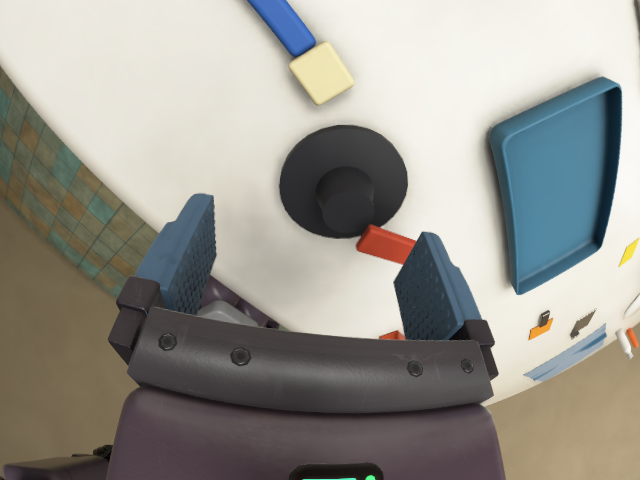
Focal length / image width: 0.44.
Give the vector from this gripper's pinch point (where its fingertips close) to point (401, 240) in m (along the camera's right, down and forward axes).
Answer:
(0.054, -0.002, 0.041)

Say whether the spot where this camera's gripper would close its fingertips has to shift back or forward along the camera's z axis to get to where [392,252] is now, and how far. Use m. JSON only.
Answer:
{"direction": "forward", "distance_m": 0.047}

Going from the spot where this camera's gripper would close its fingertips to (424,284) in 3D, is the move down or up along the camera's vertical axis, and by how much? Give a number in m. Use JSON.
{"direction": "down", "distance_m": 0.017}

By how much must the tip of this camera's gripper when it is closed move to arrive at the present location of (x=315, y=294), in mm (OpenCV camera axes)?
(-2, 54, 151)

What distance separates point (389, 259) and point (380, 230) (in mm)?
25

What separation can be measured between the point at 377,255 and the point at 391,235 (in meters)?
0.017

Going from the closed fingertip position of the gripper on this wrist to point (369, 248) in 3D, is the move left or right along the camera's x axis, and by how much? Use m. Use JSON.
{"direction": "right", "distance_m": 0.034}

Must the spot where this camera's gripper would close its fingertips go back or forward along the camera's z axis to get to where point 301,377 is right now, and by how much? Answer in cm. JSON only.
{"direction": "back", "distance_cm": 7.4}

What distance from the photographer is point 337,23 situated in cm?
12.1

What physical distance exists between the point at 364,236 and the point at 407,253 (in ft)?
0.111

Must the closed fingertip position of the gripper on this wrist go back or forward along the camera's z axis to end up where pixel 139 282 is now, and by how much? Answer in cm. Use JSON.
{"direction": "back", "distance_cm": 6.1}

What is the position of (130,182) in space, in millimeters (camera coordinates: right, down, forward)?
(-151, -46, 184)

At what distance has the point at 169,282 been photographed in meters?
0.075

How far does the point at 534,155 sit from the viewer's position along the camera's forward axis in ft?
0.558

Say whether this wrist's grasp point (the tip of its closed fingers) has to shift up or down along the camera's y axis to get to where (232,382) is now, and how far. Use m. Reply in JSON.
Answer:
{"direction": "down", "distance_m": 0.029}

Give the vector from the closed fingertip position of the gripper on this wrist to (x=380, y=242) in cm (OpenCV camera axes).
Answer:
(4.0, 0.0, 4.1)

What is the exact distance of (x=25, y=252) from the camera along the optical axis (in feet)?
3.794

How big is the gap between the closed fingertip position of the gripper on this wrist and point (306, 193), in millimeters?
67

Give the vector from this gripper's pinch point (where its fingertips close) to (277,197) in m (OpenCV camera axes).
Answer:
(-0.029, -0.033, 0.070)

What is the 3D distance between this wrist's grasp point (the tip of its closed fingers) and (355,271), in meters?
0.136
